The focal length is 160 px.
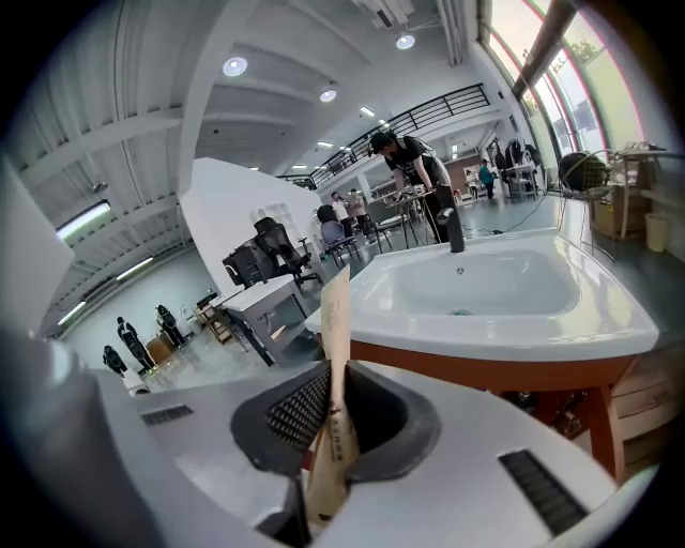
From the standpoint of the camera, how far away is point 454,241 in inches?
14.78

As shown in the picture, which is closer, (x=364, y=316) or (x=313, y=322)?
(x=364, y=316)

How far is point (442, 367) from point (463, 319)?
7.3cm

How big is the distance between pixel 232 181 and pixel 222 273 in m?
2.41

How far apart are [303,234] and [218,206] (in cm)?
226.5

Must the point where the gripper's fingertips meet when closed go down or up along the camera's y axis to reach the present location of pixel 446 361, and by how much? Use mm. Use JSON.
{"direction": "down", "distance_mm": 52}

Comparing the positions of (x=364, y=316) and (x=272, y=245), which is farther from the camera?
(x=272, y=245)

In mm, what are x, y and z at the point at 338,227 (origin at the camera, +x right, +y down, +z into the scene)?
(-43, -971, 2790)

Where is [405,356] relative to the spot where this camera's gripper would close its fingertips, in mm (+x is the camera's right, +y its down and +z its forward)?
(104, 60, 117)

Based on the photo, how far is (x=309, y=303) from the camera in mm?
1868

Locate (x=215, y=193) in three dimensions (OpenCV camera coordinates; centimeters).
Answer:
(-268.9, -191.0, 270.5)

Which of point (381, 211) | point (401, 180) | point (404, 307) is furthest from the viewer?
point (381, 211)

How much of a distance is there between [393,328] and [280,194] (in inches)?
191.41

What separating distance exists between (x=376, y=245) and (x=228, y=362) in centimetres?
325.5

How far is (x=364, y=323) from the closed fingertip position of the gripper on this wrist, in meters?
0.18

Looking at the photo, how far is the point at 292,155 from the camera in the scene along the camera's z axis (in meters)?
6.66

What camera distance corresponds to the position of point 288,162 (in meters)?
7.01

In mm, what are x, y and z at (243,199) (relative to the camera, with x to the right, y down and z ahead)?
(-2284, -1935, 3222)

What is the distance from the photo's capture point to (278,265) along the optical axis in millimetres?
2130

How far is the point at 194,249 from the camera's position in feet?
13.27

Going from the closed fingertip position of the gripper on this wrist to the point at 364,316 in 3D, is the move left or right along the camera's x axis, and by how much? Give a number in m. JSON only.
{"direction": "right", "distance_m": 0.050}

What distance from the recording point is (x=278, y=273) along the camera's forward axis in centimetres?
219.1

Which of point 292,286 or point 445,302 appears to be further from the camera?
point 292,286

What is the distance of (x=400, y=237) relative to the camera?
3.02 meters

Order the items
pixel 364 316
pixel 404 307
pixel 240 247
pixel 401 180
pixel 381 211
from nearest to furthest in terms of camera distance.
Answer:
pixel 364 316 < pixel 404 307 < pixel 401 180 < pixel 381 211 < pixel 240 247

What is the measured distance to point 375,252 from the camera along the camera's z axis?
2771 mm

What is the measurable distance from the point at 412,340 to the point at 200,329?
6.22 m
